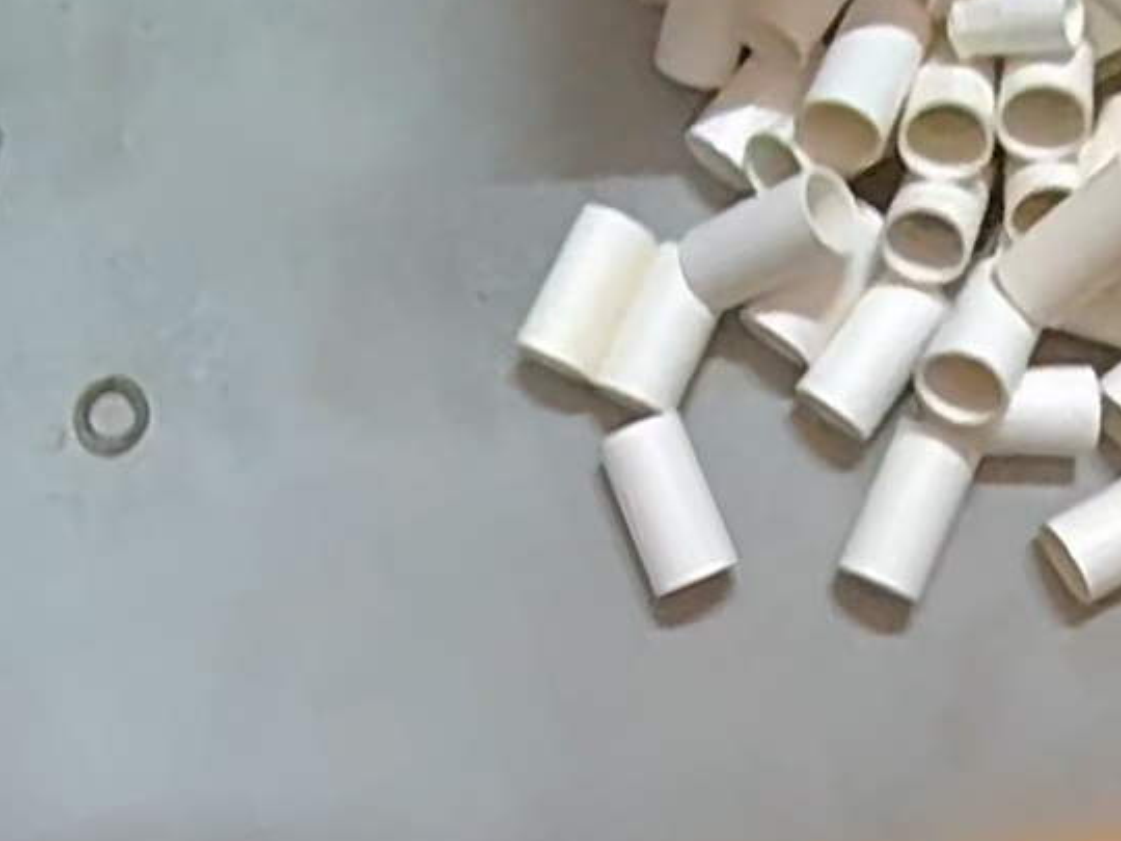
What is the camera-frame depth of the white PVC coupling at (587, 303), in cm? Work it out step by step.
Edge pixels: (625, 215), (548, 369)
Real size parallel to the image plane ≈ 5.8 cm
Apparent size = √((625 − 548)² + (369 − 215)²) = 172 px
Focal length ≈ 1370 px
Depth = focal length × real size / apparent size = 1370 × 5.8 / 172 = 46.2 cm
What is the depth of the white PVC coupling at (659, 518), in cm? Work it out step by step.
Edge pixels: (633, 421), (698, 586)
Real size parallel to the image plane ≈ 5.9 cm
Apparent size = √((698 − 633)² + (586 − 421)²) = 177 px
Depth = focal length × real size / apparent size = 1370 × 5.9 / 177 = 45.7 cm
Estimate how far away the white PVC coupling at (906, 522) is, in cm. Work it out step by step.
Edge pixels: (944, 428), (874, 591)
Real size parallel to the image plane ≈ 5.7 cm
Apparent size = √((944 − 874)² + (591 − 428)²) = 177 px
Depth = focal length × real size / apparent size = 1370 × 5.7 / 177 = 44.1 cm
